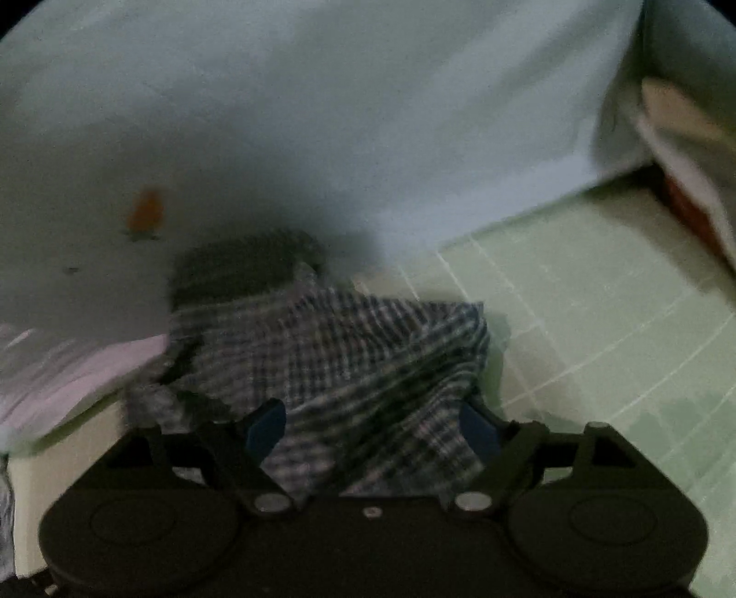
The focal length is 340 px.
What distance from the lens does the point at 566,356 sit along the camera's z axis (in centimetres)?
21.6

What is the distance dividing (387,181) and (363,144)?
0.04m

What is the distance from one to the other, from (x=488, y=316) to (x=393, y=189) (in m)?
0.12

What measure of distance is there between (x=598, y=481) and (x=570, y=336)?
195mm

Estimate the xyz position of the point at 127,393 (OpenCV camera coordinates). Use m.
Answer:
(-0.242, 0.073, 0.259)

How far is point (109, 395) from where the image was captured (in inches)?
11.58

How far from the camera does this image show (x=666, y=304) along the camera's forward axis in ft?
0.68

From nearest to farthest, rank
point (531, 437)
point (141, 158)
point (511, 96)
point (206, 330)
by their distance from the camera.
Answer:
point (531, 437)
point (141, 158)
point (511, 96)
point (206, 330)

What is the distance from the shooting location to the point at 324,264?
1.014 ft

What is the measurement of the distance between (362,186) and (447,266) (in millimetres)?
105

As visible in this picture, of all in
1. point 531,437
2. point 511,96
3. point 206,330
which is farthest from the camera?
point 206,330

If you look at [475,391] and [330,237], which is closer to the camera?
[475,391]

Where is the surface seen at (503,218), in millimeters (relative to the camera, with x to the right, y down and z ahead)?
(120, -94, 302)

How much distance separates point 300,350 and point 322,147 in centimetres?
14.9

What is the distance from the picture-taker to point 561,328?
0.757ft

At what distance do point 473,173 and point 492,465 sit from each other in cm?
25.5

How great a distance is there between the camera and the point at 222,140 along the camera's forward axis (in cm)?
17.7

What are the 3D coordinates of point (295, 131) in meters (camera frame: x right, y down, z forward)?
(-0.053, -0.119, 0.192)

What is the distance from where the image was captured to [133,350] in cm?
29.4

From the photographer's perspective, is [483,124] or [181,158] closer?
[181,158]

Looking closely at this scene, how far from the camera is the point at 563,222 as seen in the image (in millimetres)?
294

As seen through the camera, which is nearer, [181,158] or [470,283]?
[181,158]

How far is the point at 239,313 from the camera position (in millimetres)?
283
